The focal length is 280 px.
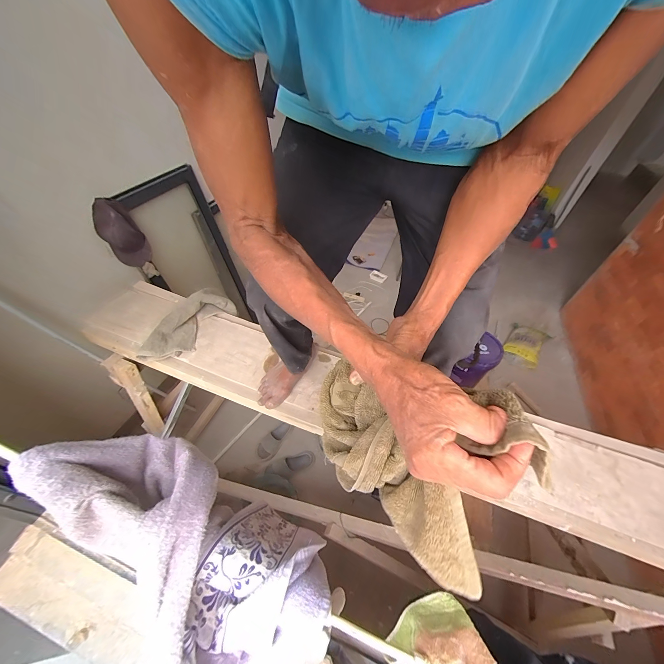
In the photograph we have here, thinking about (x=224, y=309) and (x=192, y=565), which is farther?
(x=224, y=309)

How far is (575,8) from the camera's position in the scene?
0.163 metres

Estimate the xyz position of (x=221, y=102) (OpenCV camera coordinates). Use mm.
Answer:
(-80, -166, 202)

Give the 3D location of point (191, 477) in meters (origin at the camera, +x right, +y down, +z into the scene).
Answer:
(-0.197, 0.203, 0.393)

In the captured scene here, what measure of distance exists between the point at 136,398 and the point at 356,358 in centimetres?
104.5

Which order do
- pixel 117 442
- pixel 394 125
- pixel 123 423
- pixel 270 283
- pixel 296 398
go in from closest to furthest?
pixel 394 125 → pixel 270 283 → pixel 117 442 → pixel 296 398 → pixel 123 423

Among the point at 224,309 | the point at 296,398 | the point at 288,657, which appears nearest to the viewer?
the point at 288,657

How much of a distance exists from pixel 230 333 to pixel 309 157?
682 mm

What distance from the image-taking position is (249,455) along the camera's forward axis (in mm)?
1604

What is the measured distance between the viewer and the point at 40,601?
2.012ft

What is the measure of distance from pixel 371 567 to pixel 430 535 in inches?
55.51

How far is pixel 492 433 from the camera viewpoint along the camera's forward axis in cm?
20.1

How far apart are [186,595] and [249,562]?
0.076 metres

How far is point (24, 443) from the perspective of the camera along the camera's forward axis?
112.0 centimetres

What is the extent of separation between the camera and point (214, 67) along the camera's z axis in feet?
0.616

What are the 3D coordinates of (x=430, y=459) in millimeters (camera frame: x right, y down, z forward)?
(67, 87, 192)

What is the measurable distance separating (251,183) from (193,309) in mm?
807

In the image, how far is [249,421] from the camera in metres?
1.748

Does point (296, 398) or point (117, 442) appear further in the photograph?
point (296, 398)

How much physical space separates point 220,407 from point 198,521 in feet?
4.755

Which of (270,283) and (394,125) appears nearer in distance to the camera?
(394,125)

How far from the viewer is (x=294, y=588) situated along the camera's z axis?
355 millimetres

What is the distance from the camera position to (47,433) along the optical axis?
119.2 cm
